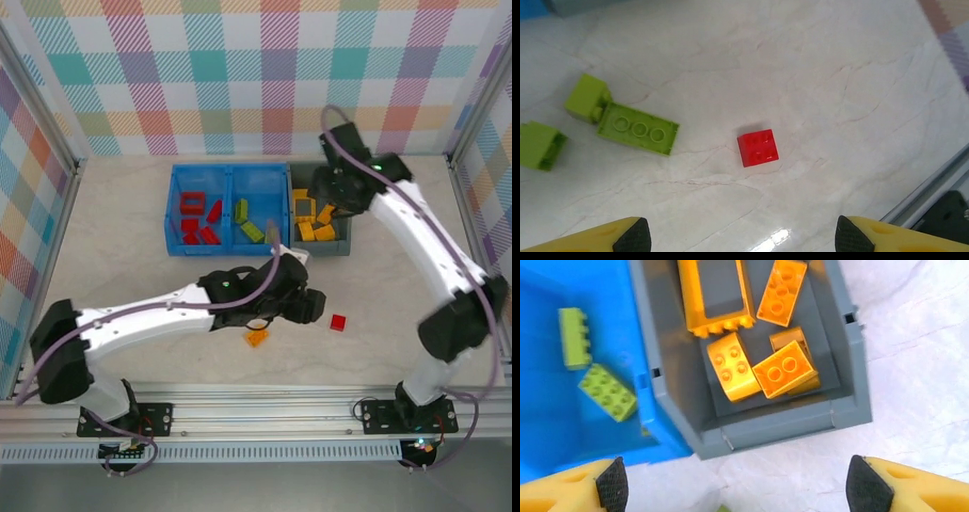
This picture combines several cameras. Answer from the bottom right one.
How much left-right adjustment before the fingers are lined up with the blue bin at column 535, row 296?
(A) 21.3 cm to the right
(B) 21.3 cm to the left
B
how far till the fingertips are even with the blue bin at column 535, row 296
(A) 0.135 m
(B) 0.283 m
B
